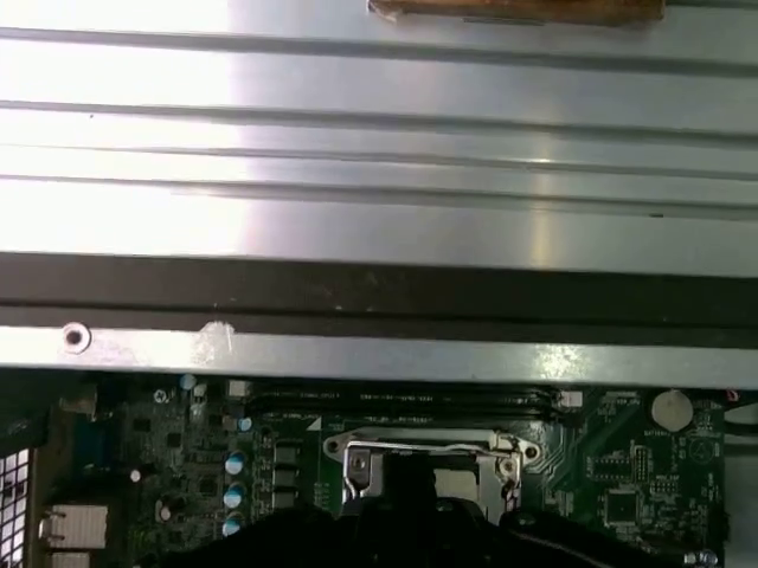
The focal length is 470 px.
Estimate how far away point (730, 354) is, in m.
0.076
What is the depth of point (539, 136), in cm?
25.4
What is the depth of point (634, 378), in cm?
7.6
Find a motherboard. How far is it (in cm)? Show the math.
Pixel: (196, 456)
Edge pixels: (72, 471), (723, 471)
Span in the image = 723 − 72 = 651 px
True span ≈ 30.4 cm
Distance from the camera = focal length × true span / span in the image = 470 × 30.4 / 651 = 21.9 cm
